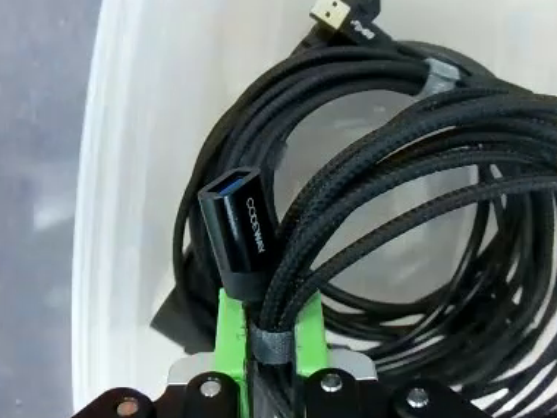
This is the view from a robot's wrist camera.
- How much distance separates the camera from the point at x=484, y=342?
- 21.3 cm
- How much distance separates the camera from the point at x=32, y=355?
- 126.4 cm
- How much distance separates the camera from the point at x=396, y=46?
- 19.6 cm
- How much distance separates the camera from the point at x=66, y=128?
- 114.7 cm
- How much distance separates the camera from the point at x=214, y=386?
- 10.8 cm
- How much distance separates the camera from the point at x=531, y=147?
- 14.9 cm
